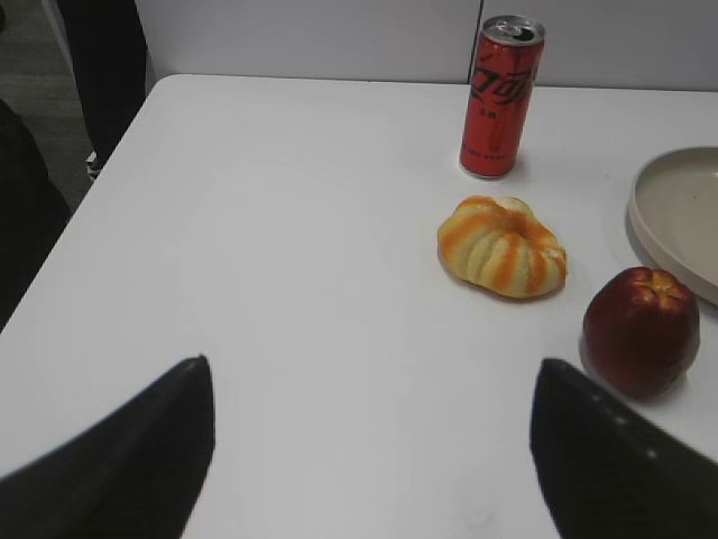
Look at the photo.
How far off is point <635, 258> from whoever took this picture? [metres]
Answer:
The camera is separated from point <635, 258> by 0.487 metres.
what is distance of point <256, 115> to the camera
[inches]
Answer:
Point <256, 115> is at a depth of 25.7 inches.
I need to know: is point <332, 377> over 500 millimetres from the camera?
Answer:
no
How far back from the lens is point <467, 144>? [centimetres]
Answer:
The range from the camera to point <467, 144> is 57.0 centimetres.
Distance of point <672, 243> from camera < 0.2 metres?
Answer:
no
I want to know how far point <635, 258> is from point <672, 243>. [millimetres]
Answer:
Going straight from point <635, 258> to point <672, 243> covers 51 millimetres.
